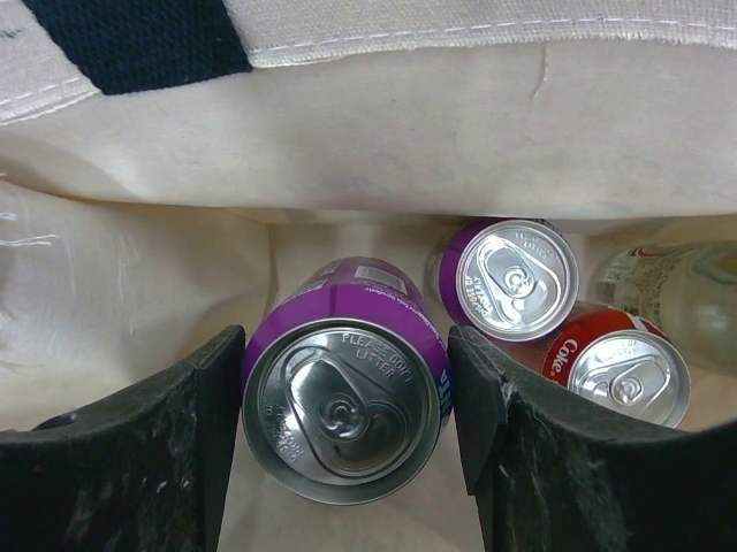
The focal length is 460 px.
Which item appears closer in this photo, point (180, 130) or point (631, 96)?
point (631, 96)

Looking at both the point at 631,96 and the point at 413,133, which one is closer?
the point at 631,96

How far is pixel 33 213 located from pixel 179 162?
0.139 feet

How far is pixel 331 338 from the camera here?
118 mm

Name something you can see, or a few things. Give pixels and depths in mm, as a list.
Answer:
- canvas bag (462, 125): 123 mm
- purple can (343, 432): 121 mm

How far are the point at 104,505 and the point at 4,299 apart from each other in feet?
0.294

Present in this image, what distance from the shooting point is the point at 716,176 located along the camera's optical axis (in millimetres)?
130

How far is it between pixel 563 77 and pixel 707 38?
0.087 ft

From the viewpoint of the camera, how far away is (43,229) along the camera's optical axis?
5.14 inches

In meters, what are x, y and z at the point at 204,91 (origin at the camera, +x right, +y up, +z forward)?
(-0.041, 0.047, 0.112)

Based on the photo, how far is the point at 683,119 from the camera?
0.110 metres

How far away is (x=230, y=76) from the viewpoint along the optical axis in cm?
10.7

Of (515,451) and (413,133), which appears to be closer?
(515,451)

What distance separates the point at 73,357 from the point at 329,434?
0.307 ft

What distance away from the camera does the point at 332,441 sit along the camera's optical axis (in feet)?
0.398

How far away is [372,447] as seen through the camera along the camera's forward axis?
0.398 ft

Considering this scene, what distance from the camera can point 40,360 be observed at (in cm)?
13.9

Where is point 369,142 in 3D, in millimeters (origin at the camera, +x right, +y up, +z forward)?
(0, 40, 133)
